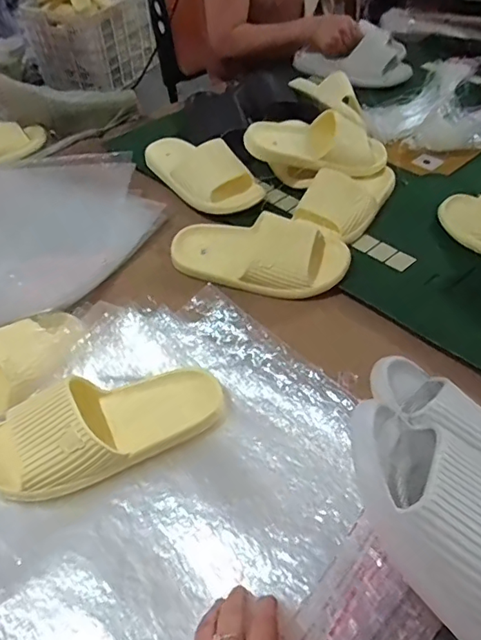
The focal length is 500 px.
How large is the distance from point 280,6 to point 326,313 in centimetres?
93.8

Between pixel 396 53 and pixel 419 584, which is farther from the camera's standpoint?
pixel 396 53

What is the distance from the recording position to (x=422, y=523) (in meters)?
0.302

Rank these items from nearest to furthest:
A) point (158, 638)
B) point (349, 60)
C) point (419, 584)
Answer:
1. point (419, 584)
2. point (158, 638)
3. point (349, 60)

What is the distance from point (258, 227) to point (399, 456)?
430mm

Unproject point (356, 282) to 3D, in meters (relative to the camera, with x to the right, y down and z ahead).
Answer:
(0.161, -0.051, 0.698)

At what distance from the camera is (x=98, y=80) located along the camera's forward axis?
2600mm

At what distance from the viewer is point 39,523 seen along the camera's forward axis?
0.463 meters

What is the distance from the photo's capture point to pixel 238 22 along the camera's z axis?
46.63 inches

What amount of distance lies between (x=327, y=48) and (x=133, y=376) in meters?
0.971

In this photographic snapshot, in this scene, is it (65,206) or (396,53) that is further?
(396,53)

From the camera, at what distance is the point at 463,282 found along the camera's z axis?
0.682 meters

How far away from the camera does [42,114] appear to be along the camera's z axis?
3.480 ft

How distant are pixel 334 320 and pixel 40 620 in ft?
1.500

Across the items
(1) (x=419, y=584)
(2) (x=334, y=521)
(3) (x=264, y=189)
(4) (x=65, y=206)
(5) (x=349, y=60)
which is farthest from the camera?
(5) (x=349, y=60)

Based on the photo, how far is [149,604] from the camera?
0.415m

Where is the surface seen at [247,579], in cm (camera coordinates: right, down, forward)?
(0.6, 21.9, 42.6)

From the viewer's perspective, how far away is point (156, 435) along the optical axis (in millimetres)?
512

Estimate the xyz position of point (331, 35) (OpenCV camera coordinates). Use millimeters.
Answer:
(209, -653, 1157)

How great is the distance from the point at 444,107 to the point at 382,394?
724mm

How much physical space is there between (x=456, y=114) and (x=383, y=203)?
0.257 m

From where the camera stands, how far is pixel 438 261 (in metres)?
0.709

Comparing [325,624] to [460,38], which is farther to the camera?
[460,38]
